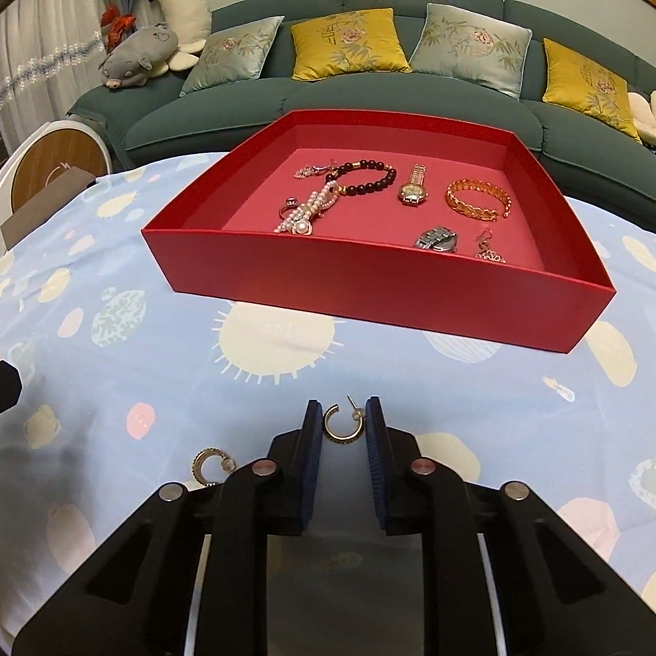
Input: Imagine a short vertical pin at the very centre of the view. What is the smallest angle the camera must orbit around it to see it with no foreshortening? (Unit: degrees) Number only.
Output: 53
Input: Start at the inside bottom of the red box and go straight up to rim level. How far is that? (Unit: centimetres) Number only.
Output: 5
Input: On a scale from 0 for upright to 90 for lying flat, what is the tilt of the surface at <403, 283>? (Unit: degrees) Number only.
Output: 1
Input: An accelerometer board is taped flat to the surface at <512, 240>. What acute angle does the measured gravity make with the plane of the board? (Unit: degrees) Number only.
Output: 89
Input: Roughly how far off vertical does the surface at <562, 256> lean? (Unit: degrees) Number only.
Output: 1
